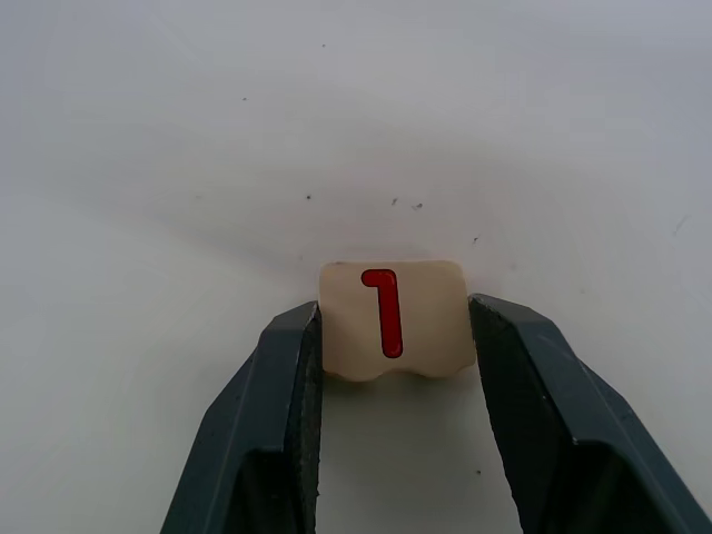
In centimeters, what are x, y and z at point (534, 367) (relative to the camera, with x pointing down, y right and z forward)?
(1.5, 2.7, 6.7)

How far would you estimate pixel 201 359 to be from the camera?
9.5cm

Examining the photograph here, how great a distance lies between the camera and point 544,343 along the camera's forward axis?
7.1 cm

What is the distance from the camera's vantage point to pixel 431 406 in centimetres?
9.5

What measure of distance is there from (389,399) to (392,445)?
0.41 inches

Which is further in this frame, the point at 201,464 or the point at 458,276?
the point at 458,276

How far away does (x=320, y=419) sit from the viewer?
0.09 m

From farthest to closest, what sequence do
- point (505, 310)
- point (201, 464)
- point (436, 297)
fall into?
point (436, 297)
point (505, 310)
point (201, 464)

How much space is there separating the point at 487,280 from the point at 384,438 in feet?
0.15

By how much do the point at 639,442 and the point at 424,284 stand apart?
0.06 metres

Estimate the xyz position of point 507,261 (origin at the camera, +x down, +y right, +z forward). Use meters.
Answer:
(-0.001, 0.038, 0.111)

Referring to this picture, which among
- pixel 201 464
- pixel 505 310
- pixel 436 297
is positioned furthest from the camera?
pixel 436 297

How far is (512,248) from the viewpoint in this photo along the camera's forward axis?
11.3 centimetres

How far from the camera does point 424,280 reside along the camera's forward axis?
10.5cm

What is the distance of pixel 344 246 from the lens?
110 mm

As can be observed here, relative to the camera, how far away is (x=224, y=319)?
0.10 metres

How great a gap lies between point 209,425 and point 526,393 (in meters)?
0.05

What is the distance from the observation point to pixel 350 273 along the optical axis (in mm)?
105

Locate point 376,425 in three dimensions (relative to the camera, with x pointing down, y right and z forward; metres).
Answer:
(0.033, 0.004, 0.091)

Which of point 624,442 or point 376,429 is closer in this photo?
point 624,442

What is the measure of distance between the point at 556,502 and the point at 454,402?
1.31 inches

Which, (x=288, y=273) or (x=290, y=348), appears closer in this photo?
(x=290, y=348)
